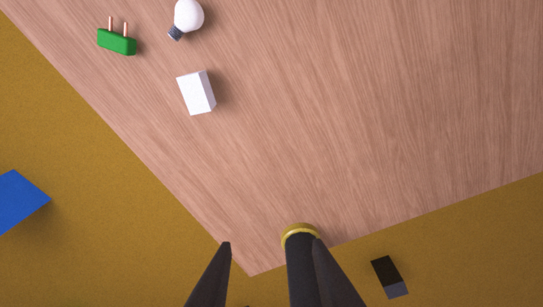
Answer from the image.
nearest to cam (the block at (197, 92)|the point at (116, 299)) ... the block at (197, 92)
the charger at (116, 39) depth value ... 0.28 meters
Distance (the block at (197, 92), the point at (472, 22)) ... 0.41 meters
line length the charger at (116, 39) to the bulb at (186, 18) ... 0.10 meters
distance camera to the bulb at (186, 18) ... 0.27 meters
